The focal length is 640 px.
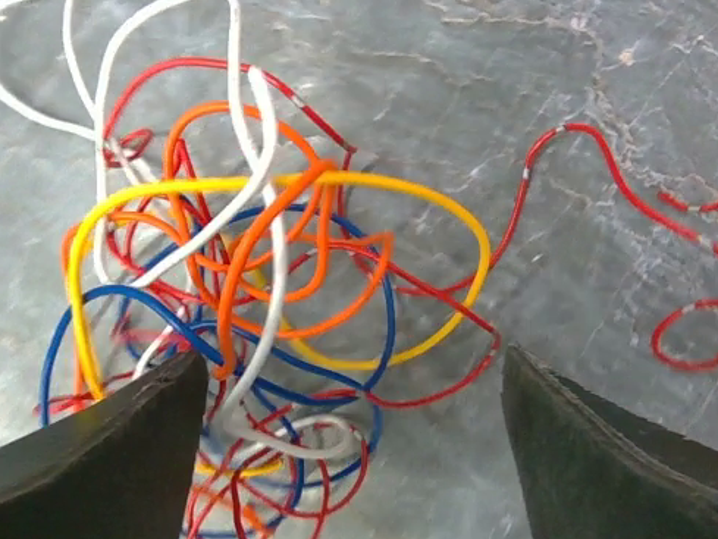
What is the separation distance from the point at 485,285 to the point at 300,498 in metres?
0.08

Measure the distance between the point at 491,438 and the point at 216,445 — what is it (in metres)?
0.07

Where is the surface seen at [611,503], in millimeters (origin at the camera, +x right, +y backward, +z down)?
(35, -85, 32)

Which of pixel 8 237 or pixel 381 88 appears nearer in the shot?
pixel 381 88

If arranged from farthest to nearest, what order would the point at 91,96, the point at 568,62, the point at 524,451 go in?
1. the point at 91,96
2. the point at 568,62
3. the point at 524,451

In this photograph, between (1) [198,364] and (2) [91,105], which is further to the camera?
(2) [91,105]

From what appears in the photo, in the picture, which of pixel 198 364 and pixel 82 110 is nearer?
pixel 198 364

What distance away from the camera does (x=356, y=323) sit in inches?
6.60

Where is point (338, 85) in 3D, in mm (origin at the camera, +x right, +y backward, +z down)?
(-5, -163, -47)

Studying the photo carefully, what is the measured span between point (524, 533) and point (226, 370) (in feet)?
0.29

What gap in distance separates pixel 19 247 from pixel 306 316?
0.09 m

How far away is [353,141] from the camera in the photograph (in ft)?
0.54

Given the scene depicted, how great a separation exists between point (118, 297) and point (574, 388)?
0.13 metres

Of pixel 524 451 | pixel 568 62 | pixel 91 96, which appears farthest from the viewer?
pixel 91 96

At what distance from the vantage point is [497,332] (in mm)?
162

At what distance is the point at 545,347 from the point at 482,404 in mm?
22

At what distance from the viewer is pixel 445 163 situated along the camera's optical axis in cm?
16.0

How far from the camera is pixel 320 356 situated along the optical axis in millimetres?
170

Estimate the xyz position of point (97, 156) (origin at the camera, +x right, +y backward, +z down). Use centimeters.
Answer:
(-7.2, -17.5, -3.1)

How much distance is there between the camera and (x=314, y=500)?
174 millimetres

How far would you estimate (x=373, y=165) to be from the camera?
16.3cm

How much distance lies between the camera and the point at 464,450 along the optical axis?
0.544 ft

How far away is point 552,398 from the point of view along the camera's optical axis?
0.367ft
